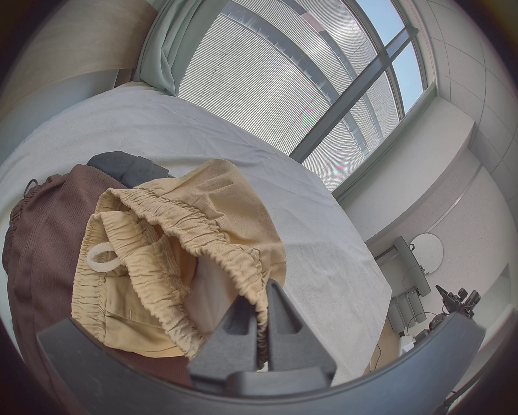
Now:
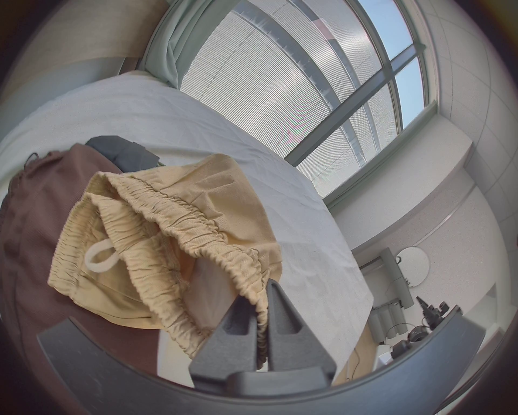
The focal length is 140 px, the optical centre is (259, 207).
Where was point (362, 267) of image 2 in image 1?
[376, 258]
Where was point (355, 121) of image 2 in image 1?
[355, 111]
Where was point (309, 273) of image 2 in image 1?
[330, 271]
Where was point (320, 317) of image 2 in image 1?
[345, 315]
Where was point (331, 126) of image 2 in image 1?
[333, 119]
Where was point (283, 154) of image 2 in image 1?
[287, 152]
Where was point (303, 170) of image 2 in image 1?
[309, 166]
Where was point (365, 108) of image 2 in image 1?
[364, 97]
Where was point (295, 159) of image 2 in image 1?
[300, 155]
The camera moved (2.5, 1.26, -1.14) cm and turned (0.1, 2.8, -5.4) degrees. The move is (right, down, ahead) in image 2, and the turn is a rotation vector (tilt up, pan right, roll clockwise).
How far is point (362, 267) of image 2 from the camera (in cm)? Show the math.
Match in image 1: (376, 258)
Lens distortion: too large to triangulate
Depth by eye ≈ 191.0 cm
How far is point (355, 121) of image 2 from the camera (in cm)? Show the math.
Match in image 1: (355, 111)
Lens distortion: too large to triangulate
Depth by eye ≈ 118.0 cm
